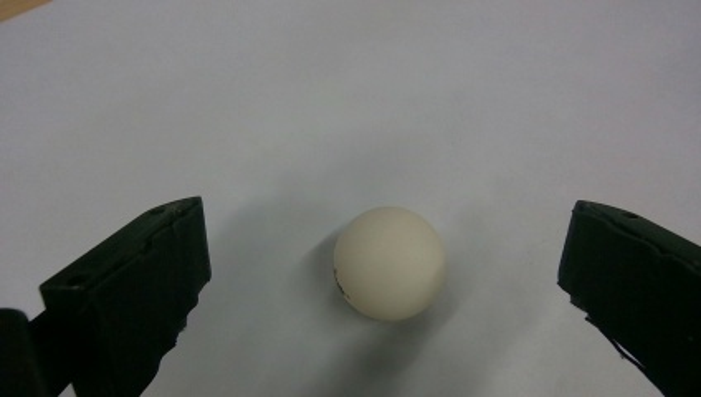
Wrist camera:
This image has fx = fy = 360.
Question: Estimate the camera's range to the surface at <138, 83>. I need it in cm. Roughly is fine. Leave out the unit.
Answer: 19

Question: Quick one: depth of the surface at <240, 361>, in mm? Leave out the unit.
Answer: 131

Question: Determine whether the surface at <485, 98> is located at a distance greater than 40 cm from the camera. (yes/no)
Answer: No

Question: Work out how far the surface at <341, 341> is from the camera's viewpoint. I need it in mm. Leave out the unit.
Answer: 135

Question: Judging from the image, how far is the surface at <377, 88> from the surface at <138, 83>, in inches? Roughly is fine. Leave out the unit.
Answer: 5

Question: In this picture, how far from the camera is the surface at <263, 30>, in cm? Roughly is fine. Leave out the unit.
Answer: 22

